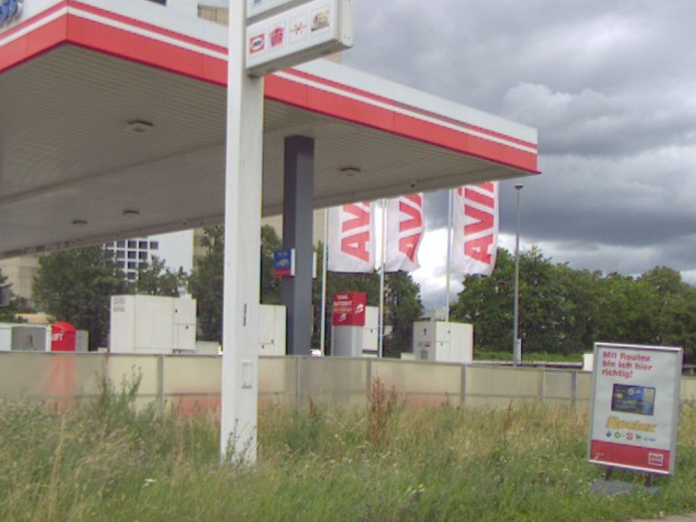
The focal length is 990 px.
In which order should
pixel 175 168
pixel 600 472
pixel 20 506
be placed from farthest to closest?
1. pixel 175 168
2. pixel 600 472
3. pixel 20 506

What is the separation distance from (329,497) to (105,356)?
4802 millimetres

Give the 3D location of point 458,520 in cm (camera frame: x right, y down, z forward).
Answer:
(87, 198, 783)

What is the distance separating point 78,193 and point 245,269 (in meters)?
13.3

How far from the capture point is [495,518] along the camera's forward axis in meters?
8.14

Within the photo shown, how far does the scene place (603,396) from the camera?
1092 centimetres

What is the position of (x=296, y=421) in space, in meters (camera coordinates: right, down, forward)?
(-0.60, 1.78, 11.32)

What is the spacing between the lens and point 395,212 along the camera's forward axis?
130 ft

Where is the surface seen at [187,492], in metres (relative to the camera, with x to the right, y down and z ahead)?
(-1.09, 1.51, 6.53)

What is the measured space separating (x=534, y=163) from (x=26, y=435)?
13.0 meters

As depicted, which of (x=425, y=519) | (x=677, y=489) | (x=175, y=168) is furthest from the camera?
(x=175, y=168)

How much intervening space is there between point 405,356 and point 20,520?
12.3m

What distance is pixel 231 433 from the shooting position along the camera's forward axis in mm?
9390

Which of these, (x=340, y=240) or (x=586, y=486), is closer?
(x=586, y=486)

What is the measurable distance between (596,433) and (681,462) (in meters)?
0.90

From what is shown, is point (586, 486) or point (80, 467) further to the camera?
point (586, 486)

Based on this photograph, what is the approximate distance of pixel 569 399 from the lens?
1652 cm

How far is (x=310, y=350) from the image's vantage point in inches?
619

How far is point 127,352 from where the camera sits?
40.0ft

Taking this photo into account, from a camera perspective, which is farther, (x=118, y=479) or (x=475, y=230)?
(x=475, y=230)

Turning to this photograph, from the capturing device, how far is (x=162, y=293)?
13539mm

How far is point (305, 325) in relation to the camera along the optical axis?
15.7 meters

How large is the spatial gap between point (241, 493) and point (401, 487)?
5.09ft
